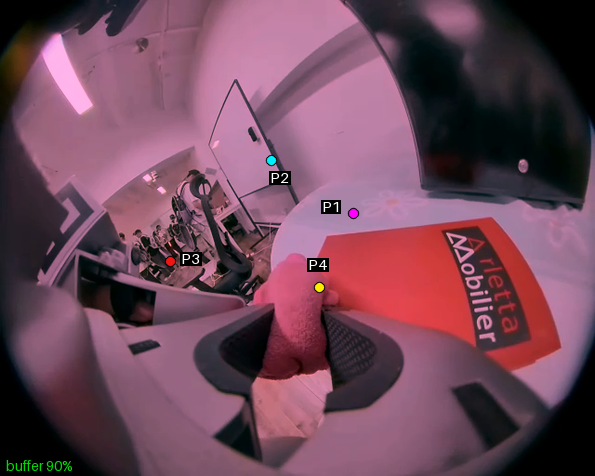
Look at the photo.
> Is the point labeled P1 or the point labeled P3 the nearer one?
The point labeled P1
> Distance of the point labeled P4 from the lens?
82mm
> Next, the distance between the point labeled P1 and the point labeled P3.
4190mm
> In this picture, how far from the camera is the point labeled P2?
971mm
